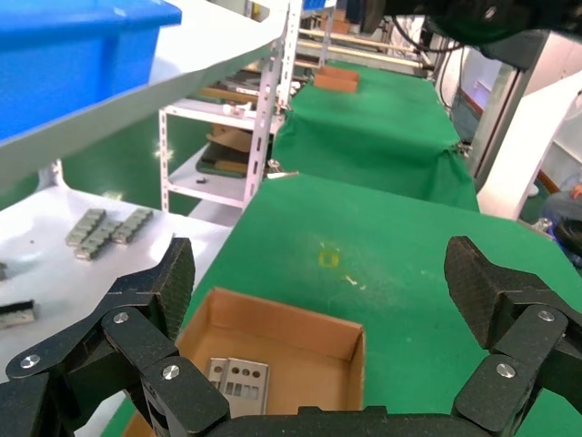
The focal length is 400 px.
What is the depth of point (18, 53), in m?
0.176
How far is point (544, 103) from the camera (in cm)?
157.9
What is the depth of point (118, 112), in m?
0.270
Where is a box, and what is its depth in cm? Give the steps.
Position in the image: (339, 79)
Endpoints: (315, 75), (358, 82)
Size in the image = sqrt((358 - 315)^2 + (82 - 75)^2) = 44 px
Real size ≈ 17.5 cm
Distance from the camera = focal length * real size / size in the image = 400 * 17.5 / 44 = 159.1 cm
